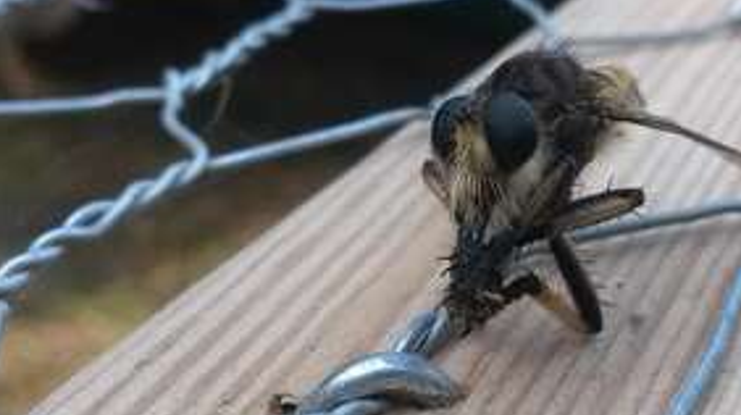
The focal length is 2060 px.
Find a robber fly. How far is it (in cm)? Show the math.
Position in the image: (537, 177)
Endpoints: (450, 316), (608, 66)
Apparent size = sqrt((608 - 450)^2 + (316 - 66)^2) = 296 px
Physical size ≈ 1.8 cm
Distance from the camera = focal length * physical size / apparent size = 2060 * 1.8 / 296 = 12.5 cm
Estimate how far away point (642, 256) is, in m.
0.134
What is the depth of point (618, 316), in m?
0.126
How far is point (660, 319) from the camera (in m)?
0.126
